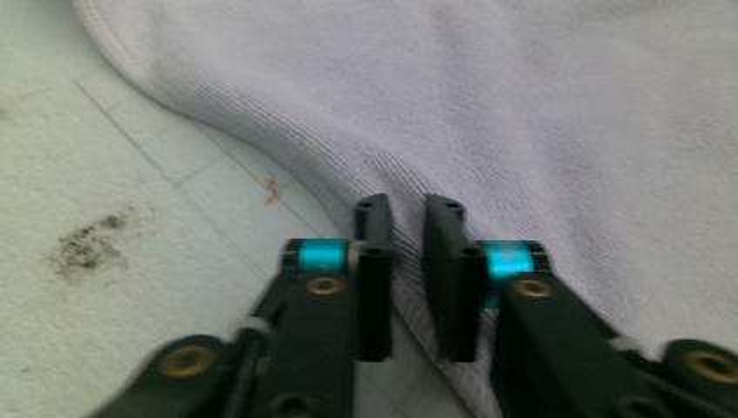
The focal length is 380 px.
### The point at [427, 134] is how far from the camera? Report lengths in cm. Just the number.
12.7

### The point at [523, 25] — depth? Report lengths in cm. Just the number.
17.3

### depth of the point at [188, 86]
Report lengths in cm. Just the number.
13.9

